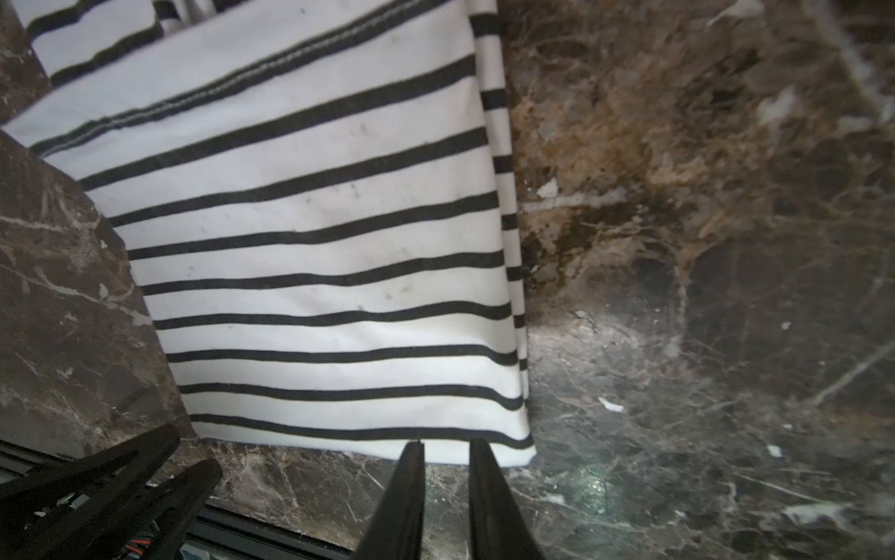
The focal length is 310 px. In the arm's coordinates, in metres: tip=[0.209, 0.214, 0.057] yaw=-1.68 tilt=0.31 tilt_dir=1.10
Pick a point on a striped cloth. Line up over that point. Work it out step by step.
Striped cloth: at (287, 152)
Spot straight below the gripper: (480, 361)
Gap right in the image: about -0.075 m
Gap up in the image: about 0.080 m
Image right, in the arm's axes = (cos(yaw), sin(yaw)) = (cos(-1.68), sin(-1.68)) = (-0.109, -0.994)
Image up, in the arm's axes = (-sin(yaw), cos(yaw)) = (0.994, -0.109)
Move = gap right * image right + gap up * image up = -0.075 * (-0.109, -0.994) + 0.080 * (0.994, -0.109) = (0.088, 0.066) m
Goal = tip + move = (0.209, 0.214) + (0.088, 0.066) = (0.297, 0.280) m
Distance to move = sqrt(0.088^2 + 0.066^2) = 0.110 m
Lined up already (within 0.02 m)? 0.110 >= 0.02, so no
